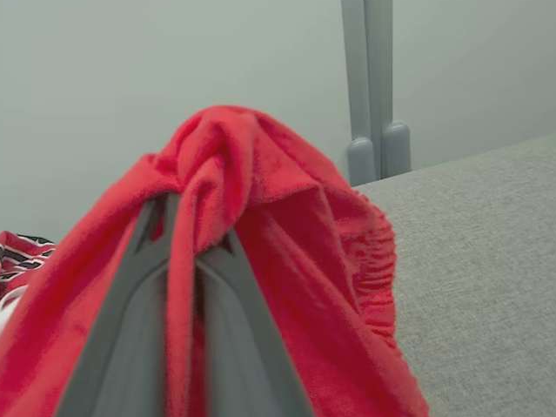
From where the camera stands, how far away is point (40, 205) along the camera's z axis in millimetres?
441

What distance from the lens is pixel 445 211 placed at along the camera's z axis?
0.964 ft

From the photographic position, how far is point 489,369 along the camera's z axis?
0.214m

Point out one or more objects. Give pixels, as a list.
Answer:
- garment (311, 259)

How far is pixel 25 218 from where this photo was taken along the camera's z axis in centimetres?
43.6

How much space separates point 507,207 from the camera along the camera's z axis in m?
0.289
